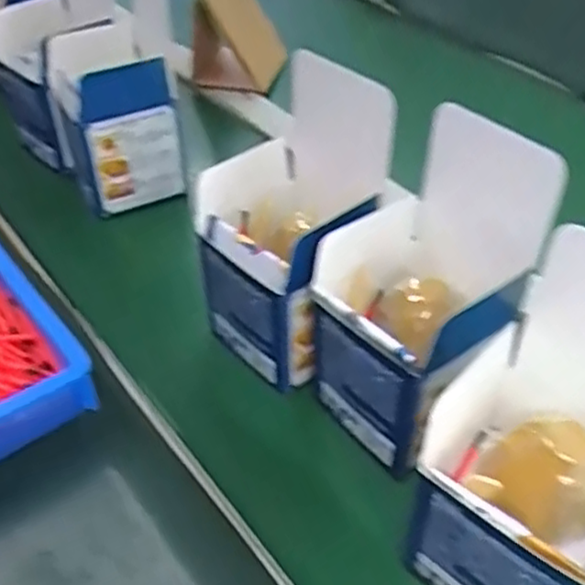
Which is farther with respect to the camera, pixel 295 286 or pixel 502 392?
pixel 295 286

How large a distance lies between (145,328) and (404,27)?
538 millimetres

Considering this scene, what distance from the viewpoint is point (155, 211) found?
654 millimetres

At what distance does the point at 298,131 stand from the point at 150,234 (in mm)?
266

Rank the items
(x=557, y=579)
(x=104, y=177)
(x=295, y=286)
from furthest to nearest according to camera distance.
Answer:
(x=104, y=177), (x=295, y=286), (x=557, y=579)

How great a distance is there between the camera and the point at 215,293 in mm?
471

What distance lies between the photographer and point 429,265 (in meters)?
0.446

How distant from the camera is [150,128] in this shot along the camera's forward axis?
589 millimetres

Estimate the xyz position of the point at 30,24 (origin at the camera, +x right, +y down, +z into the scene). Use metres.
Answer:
(-0.262, -0.268, 0.723)

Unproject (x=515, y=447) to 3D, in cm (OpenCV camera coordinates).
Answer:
(10.7, 7.4, 33.7)

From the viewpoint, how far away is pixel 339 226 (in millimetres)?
396

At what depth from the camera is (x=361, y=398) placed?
0.411 metres

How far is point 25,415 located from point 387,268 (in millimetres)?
228

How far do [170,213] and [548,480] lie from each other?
434mm

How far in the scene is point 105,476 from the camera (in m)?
0.441

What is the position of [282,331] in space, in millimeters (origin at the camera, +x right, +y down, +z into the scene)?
(-6, 23, 426)

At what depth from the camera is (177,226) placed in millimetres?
670

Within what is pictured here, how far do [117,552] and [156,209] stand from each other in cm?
34.5

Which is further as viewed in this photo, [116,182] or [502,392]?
[116,182]

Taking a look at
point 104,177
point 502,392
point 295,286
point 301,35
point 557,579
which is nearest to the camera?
point 557,579

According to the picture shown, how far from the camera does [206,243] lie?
44.6cm

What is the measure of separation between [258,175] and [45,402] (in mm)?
193

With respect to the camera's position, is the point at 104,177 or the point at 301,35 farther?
the point at 301,35
